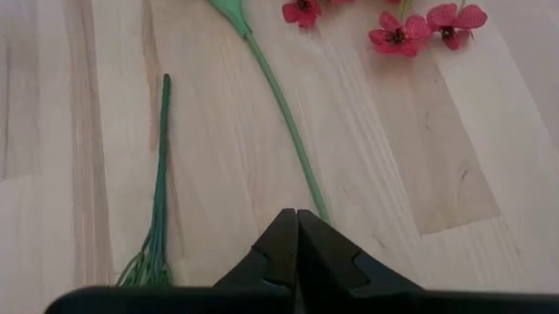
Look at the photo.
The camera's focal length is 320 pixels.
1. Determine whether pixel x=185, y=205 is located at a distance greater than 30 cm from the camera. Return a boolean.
false
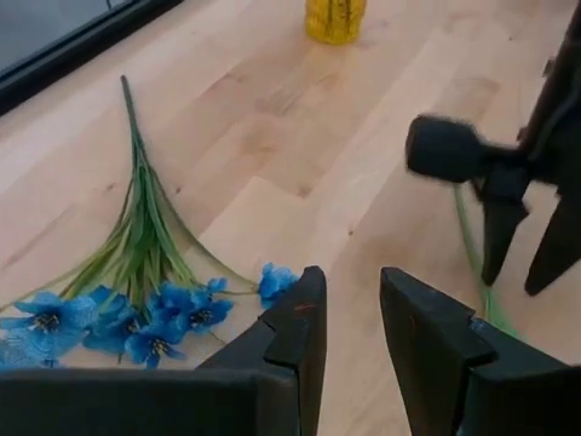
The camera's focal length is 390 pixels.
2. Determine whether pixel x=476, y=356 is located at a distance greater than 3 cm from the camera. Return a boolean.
true
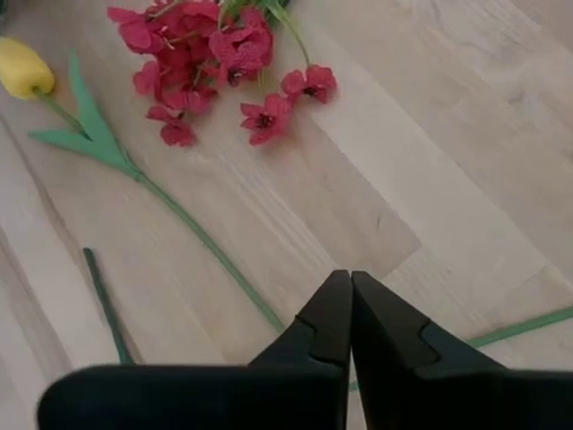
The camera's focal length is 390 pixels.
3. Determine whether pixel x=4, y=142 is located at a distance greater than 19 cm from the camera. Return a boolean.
true
